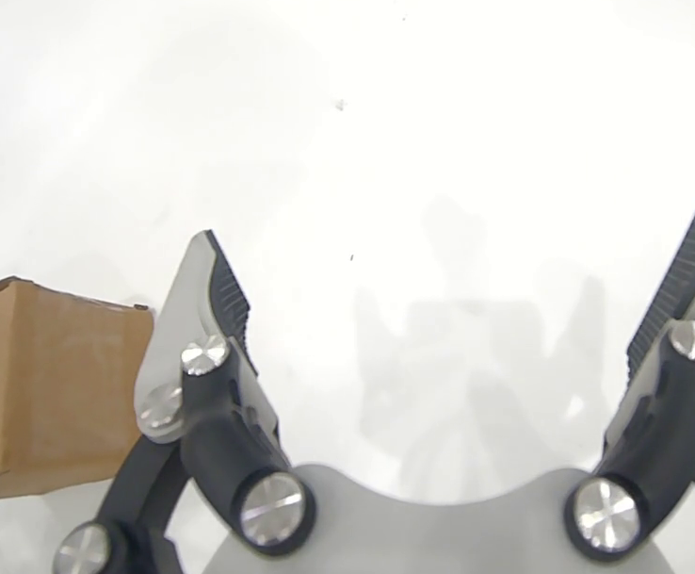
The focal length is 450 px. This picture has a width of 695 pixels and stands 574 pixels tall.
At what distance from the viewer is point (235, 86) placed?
1.066ft

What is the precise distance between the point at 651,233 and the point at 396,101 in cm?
17.2

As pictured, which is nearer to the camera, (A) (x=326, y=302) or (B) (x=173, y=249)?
(A) (x=326, y=302)

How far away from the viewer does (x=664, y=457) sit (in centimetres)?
6.1

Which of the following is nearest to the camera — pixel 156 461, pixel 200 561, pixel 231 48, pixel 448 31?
pixel 156 461

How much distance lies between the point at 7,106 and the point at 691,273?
0.495 m

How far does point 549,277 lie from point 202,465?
0.649ft

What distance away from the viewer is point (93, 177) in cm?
34.1

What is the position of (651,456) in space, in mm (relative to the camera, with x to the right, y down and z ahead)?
(43, 25, 62)

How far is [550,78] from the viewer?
251 millimetres

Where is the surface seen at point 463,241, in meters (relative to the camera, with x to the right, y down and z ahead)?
(0.067, -0.024, 0.246)

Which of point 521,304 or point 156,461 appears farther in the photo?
point 521,304

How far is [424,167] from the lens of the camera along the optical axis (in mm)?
264

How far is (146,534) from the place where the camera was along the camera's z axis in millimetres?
87

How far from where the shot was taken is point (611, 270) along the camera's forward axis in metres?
0.217

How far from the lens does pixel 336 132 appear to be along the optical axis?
0.947 feet

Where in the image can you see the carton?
(13, 388)

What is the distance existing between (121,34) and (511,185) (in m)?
0.351
